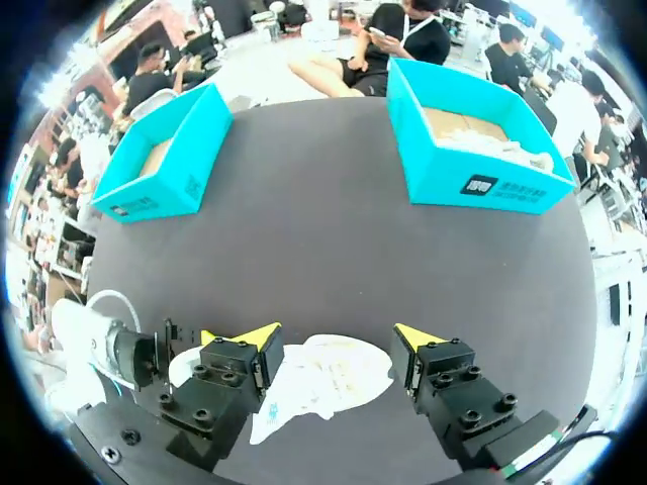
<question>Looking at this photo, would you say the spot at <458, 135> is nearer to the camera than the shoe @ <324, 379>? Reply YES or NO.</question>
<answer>NO</answer>
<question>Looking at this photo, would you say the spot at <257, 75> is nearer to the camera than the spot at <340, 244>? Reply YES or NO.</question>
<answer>NO</answer>
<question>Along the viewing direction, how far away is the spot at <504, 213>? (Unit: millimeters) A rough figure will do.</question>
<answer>I'd say 334 mm.</answer>
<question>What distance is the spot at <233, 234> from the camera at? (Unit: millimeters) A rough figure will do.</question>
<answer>The depth is 344 mm.</answer>
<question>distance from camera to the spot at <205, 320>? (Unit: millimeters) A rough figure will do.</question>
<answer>298 mm or so.</answer>
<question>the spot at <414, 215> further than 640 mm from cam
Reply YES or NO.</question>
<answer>NO</answer>
